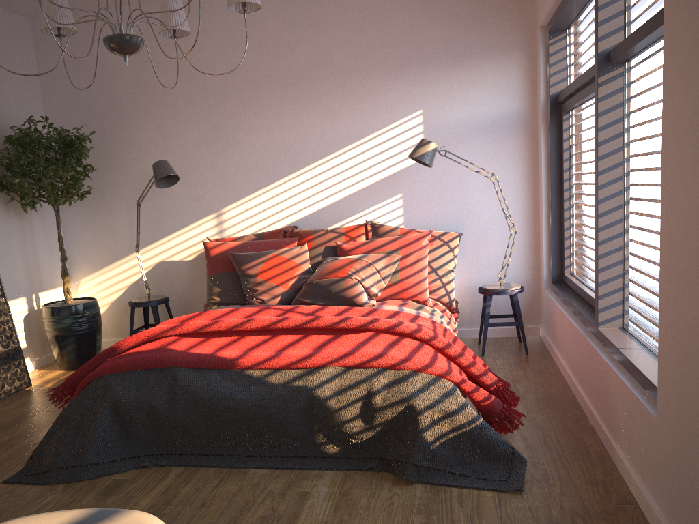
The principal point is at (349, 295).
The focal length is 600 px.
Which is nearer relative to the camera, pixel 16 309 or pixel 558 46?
pixel 558 46

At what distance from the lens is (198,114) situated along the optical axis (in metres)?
5.07

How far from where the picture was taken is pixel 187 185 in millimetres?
5200

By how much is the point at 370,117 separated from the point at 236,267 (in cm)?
163

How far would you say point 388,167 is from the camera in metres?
4.90

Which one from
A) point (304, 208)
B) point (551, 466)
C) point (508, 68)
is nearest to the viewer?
point (551, 466)

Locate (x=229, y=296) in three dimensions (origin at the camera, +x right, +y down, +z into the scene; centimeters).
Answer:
(-89, 1, 448)

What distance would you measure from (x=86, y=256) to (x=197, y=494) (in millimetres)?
3493

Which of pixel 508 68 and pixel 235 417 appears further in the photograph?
pixel 508 68

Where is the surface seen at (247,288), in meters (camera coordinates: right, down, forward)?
(-0.74, -0.05, 4.36)

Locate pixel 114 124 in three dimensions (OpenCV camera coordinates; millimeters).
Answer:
(-2026, -1471, 5206)

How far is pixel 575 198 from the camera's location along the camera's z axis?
13.9 ft

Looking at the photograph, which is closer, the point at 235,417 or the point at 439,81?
the point at 235,417

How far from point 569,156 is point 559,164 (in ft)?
0.34

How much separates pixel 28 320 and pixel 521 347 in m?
3.99

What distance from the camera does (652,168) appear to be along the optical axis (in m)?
2.60

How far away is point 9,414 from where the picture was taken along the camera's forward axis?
3.95m

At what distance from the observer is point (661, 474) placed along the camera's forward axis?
2107 mm

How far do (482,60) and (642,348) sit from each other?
279 cm

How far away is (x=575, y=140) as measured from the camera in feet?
13.6

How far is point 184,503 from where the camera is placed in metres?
2.62

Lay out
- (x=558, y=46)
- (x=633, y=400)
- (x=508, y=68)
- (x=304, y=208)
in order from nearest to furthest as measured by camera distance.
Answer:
(x=633, y=400) → (x=558, y=46) → (x=508, y=68) → (x=304, y=208)

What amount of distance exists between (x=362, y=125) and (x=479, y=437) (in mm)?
3009
